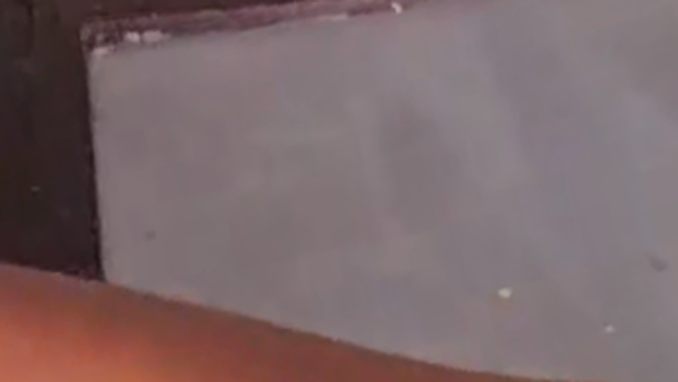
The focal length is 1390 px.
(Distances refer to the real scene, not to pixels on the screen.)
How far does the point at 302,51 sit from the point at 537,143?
90 millimetres

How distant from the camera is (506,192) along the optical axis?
17.82 inches

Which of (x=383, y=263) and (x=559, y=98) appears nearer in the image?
(x=383, y=263)

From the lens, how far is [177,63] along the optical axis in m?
0.491

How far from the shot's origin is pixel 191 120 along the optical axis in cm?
46.4

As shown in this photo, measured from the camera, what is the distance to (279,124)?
0.462m

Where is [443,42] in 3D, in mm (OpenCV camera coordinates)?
(37, -52, 487)

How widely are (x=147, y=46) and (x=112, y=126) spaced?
0.048m

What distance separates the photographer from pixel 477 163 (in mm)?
459

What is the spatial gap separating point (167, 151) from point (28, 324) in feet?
0.440

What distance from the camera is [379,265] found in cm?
42.9

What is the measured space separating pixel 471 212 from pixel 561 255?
1.25 inches

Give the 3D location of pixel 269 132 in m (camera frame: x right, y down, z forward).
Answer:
(-0.023, -0.020, 0.460)

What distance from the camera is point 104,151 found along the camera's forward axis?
449 mm

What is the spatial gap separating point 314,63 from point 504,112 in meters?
0.069

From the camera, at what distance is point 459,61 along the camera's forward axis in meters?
0.479

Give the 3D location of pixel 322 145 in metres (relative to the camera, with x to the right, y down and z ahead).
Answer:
(-0.005, -0.015, 0.455)

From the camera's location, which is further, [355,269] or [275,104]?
[275,104]

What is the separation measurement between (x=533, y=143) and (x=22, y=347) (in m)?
0.203

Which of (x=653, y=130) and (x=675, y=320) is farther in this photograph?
(x=653, y=130)

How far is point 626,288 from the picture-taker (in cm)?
42.6
